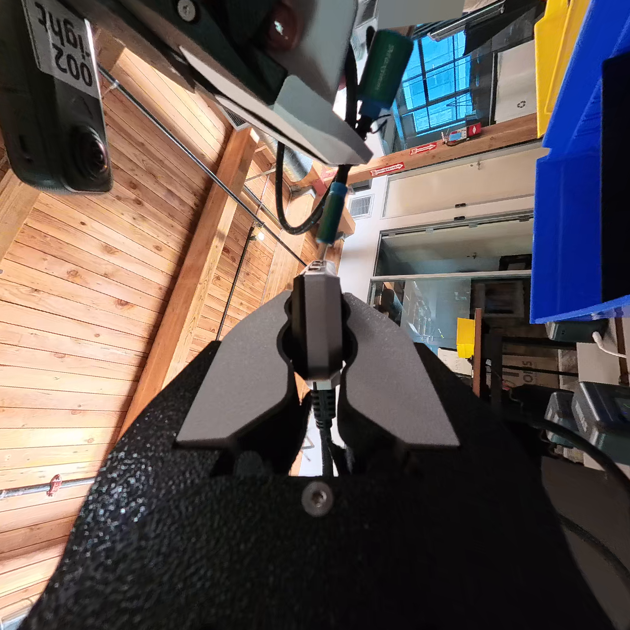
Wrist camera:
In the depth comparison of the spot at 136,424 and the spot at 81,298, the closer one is the spot at 136,424.
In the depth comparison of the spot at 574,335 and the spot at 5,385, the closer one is the spot at 574,335.
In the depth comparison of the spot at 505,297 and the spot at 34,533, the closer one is the spot at 34,533.
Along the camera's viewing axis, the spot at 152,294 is 2.47 m out.
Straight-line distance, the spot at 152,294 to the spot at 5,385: 1.11 m.
